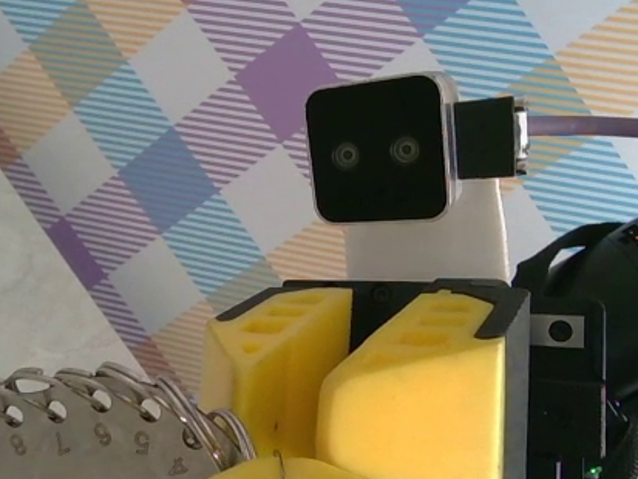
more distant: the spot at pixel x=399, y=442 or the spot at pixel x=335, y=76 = spot at pixel x=335, y=76
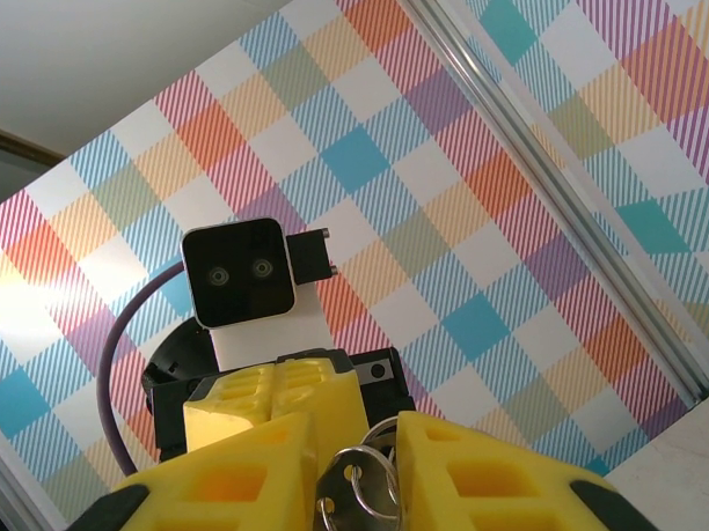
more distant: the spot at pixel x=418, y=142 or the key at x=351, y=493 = spot at pixel x=418, y=142
